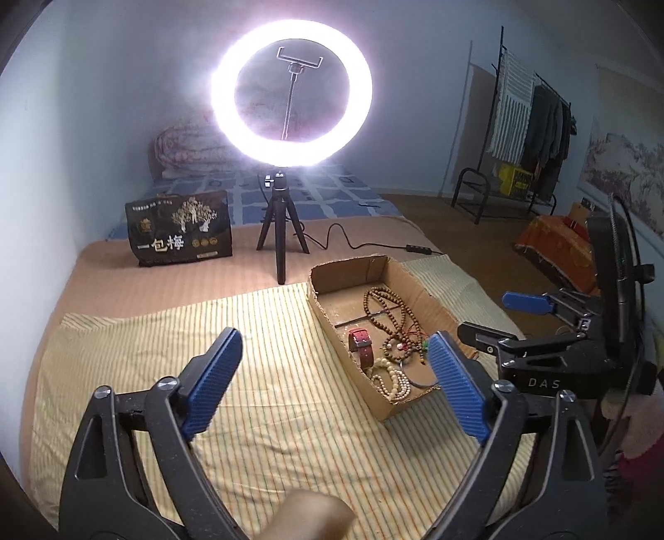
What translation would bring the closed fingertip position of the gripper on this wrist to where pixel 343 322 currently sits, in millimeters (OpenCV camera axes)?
(17, 61, 273)

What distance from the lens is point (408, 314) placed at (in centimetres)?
43.8

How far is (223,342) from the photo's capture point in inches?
3.80

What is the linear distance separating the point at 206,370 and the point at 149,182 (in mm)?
1223

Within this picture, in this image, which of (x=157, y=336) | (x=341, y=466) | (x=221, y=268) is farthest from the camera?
(x=221, y=268)

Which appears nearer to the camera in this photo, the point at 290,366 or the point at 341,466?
the point at 341,466

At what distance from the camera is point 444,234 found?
5.032ft

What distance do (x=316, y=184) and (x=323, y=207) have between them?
0.842 ft

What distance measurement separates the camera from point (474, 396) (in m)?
0.068

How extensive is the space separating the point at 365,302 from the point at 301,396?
0.199 m

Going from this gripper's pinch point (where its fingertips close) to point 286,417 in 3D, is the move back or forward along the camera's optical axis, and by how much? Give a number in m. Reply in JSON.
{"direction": "forward", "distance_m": 0.139}

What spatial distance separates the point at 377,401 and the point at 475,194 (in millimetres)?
2518

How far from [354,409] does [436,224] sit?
1.575 meters

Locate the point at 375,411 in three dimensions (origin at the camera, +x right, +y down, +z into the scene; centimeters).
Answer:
(5.3, 18.4, 27.4)

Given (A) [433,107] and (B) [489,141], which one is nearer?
(B) [489,141]

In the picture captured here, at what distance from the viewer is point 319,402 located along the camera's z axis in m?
0.292

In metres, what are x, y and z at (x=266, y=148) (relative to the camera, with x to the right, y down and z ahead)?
(-0.113, -0.193, 0.395)

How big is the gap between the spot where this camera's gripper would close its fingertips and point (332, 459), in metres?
0.215

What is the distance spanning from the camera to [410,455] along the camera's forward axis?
0.235 metres

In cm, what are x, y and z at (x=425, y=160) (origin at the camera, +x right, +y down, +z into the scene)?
(77.1, -85.5, 192.9)

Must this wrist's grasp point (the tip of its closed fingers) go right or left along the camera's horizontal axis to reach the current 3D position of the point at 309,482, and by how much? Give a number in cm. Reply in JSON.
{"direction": "left", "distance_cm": 2.6}

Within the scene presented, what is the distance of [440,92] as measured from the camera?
62.86 inches

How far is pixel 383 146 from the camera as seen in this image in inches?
70.23

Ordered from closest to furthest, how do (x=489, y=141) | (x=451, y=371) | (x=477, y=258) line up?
(x=451, y=371) → (x=477, y=258) → (x=489, y=141)

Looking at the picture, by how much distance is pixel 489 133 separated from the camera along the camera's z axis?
150.1 centimetres

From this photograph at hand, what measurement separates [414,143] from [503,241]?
103.0 centimetres
